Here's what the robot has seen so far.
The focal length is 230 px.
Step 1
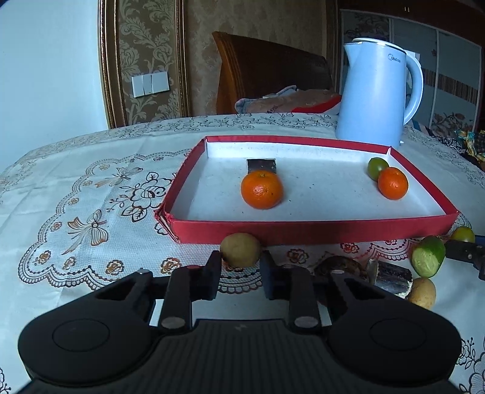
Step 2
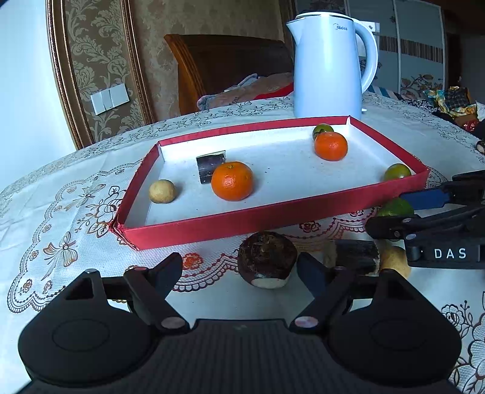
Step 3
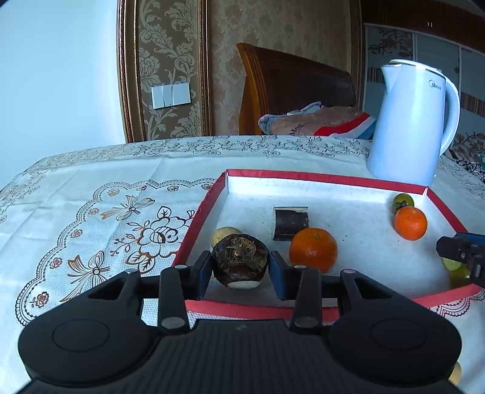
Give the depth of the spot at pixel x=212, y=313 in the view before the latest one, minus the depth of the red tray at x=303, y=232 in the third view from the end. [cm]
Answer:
-4.0
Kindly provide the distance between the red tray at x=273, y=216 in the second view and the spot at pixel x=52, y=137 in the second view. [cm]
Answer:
89.3
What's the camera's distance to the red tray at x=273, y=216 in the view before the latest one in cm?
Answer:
18.1
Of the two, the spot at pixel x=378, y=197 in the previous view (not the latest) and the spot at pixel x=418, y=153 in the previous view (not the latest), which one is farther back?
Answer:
spot at pixel x=418, y=153 in the previous view (not the latest)
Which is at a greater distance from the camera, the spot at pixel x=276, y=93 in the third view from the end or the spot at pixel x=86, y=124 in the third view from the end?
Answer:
spot at pixel x=276, y=93 in the third view from the end
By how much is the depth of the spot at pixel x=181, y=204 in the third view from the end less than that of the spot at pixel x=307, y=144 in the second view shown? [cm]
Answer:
9.8
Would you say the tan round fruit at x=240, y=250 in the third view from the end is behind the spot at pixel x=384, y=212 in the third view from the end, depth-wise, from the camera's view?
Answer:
nope
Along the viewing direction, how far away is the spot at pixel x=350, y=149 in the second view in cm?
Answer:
29.8
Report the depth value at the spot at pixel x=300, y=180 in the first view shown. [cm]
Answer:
28.3
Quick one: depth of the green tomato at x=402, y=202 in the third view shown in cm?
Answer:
23.6
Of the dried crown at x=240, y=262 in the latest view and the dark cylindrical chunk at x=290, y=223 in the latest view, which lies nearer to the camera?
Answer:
dried crown
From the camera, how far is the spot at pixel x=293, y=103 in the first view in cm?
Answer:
117.9
